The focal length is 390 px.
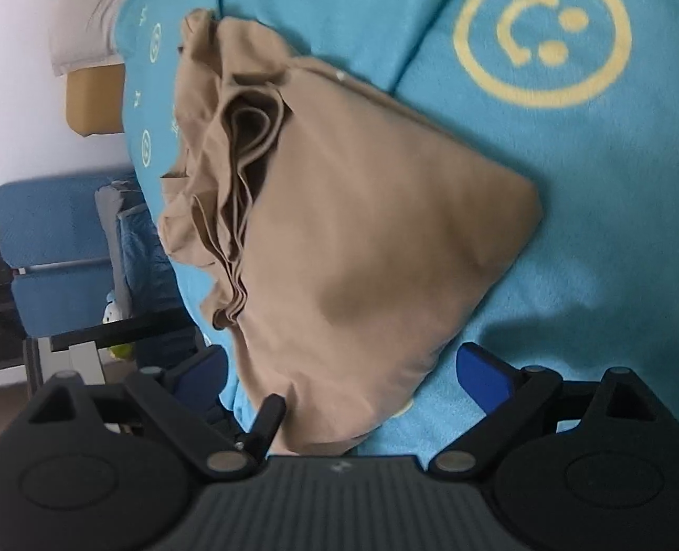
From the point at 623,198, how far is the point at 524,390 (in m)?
0.075

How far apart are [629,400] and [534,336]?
0.223 feet

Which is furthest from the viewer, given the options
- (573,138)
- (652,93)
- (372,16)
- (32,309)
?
(32,309)

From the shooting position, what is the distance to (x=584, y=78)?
10.5cm

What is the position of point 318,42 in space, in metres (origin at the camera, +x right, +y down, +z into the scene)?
(-0.013, -0.145, 0.212)

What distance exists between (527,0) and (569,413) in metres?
0.148

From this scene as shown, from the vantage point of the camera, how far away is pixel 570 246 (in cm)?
12.1

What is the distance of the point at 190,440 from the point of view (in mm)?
64

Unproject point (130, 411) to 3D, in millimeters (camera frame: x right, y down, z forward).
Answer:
(-51, 33, 81)

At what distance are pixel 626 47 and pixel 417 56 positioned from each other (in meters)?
0.096

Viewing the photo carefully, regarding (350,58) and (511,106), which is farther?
(350,58)

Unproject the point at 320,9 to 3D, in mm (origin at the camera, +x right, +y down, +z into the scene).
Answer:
(-13, -170, 209)

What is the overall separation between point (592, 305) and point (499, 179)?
56 millimetres

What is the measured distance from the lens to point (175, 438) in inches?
2.52

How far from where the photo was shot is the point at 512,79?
127mm

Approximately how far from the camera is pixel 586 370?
121mm

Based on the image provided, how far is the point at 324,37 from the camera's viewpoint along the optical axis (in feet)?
0.682

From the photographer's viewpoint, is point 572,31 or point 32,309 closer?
point 572,31

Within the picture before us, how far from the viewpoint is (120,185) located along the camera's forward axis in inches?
45.22

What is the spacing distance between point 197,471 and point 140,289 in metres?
1.142

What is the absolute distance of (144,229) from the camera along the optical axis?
3.246 ft

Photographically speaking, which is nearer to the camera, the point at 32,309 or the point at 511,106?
the point at 511,106

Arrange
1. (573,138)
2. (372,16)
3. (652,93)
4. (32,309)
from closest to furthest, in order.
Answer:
(652,93) < (573,138) < (372,16) < (32,309)
